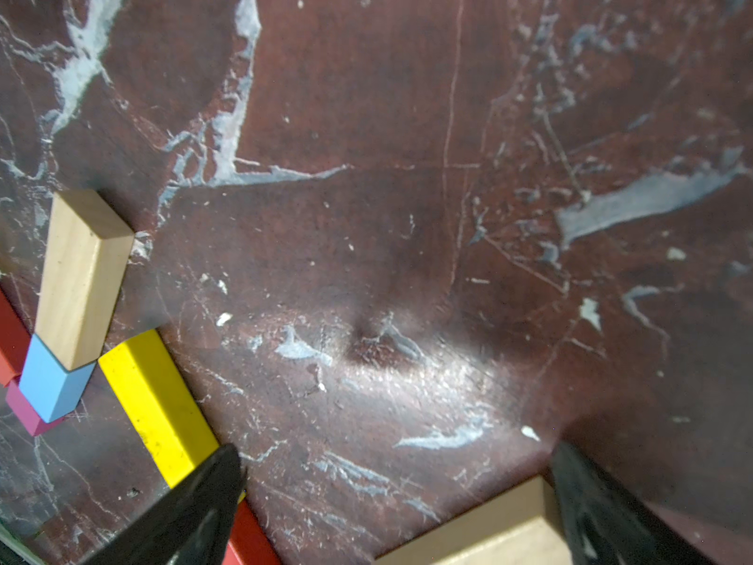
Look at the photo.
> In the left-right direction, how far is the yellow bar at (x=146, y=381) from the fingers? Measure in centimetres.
In the left-right direction, the yellow bar at (x=146, y=381) is displaced from the claw by 11.3 cm to the left.
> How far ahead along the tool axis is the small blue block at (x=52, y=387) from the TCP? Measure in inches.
Along the tool axis, the small blue block at (x=52, y=387) sits beyond the tool tip by 2.8 in.
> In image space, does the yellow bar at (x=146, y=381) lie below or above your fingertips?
In the 2D image, the yellow bar at (x=146, y=381) is above the fingertips.
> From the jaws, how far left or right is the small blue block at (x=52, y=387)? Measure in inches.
The sideways correction needed to align the end effector with the small blue block at (x=52, y=387) is 7.7 in to the left.
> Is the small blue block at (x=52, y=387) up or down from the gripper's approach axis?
For pointing at the small blue block at (x=52, y=387), the required vertical shift in gripper coordinates is down.
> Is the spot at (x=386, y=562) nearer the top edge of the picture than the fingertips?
No.
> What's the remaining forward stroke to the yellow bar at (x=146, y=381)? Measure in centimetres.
The fingertips would draw even with the yellow bar at (x=146, y=381) after a forward move of 4.5 cm.
